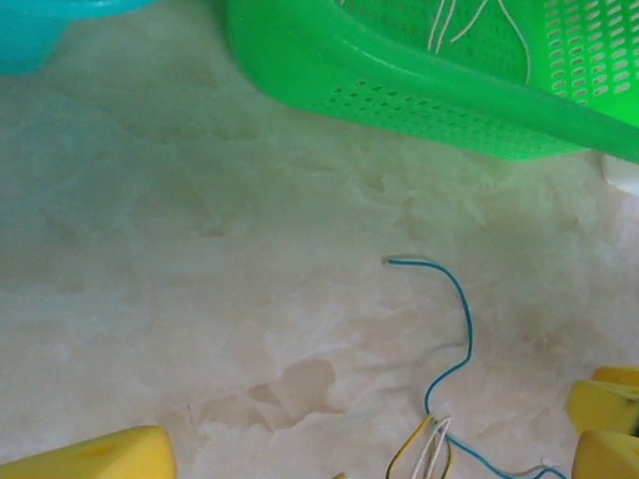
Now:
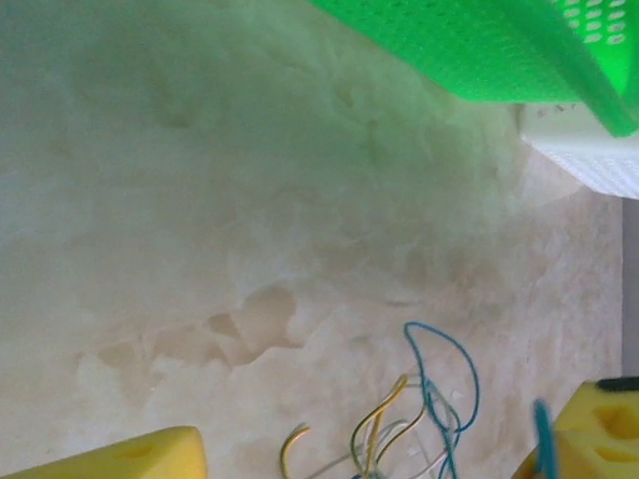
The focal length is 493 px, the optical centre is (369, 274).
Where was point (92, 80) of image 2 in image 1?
[148, 215]
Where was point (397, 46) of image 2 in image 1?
[417, 132]
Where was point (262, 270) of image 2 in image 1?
[299, 344]
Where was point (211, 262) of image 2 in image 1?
[249, 341]
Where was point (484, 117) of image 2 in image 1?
[551, 172]
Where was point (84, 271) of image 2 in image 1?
[143, 355]
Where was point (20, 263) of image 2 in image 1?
[97, 352]
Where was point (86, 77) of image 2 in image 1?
[143, 214]
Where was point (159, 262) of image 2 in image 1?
[203, 344]
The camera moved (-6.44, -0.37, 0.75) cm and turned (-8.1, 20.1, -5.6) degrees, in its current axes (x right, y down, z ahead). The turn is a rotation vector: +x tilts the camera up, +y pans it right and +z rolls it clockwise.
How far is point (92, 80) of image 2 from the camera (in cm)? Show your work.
Same point in image 1: (148, 215)
Lens distortion: small
Without the rotation = (148, 215) rotated by (8.1, -20.1, 5.6) degrees = (-112, 76)
Parallax in x = -112 - 92 = -204 px
Pixels from centre = -112 - 369 = -481 px
Depth = (focal length * move right - pixels from centre * move ahead) / parallax = (493 * (-6.44) - (-481) * 0.75) / (-204) = (-3174.92 - (-360.75)) / (-204) = -2814.17 / (-204) = 13.8 cm
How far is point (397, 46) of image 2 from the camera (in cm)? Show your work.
Same point in image 1: (417, 132)
Lens distortion: small
Without the rotation = (417, 132) rotated by (8.1, -20.1, 5.6) degrees = (258, 45)
Parallax in x = 258 - 397 = -139 px
Pixels from centre = 258 - 369 = -111 px
Depth = (focal length * move right - pixels from centre * move ahead) / parallax = (493 * (-6.44) - (-111) * 0.75) / (-139) = (-3174.92 - (-83.25)) / (-139) = -3091.67 / (-139) = 22.2 cm
